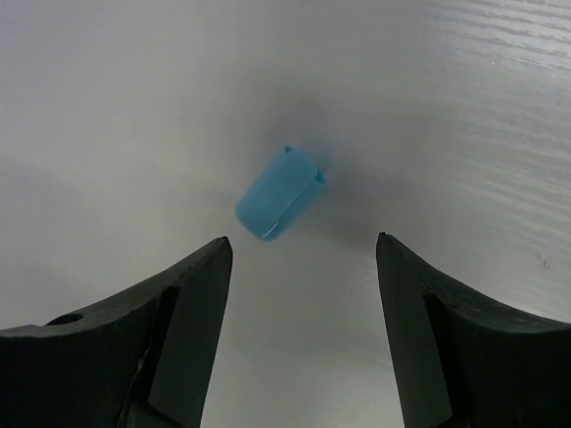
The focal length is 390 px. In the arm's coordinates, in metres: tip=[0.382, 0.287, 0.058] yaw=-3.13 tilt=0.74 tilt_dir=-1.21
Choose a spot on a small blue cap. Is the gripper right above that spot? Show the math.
Small blue cap: at (291, 181)
Spot straight below the gripper: (325, 225)
Gap right in the picture ≈ -0.009 m
Gap up in the picture ≈ 0.022 m
Picture right, in the arm's axes = (cos(yaw), sin(yaw)) = (cos(-3.13), sin(-3.13)) = (-1.000, -0.012)
Picture up, in the arm's axes = (-sin(yaw), cos(yaw)) = (0.012, -1.000)
Move = gap right × picture right + gap up × picture up = -0.009 × (-1.000, -0.012) + 0.022 × (0.012, -1.000) = (0.009, -0.022) m
Target = tip + move = (0.382, 0.287) + (0.009, -0.022) = (0.391, 0.265) m
Distance to move = √(0.009² + (-0.022)²) = 0.024 m
Lined up (within 0.02 m)? 0.024 ≥ 0.02, so no
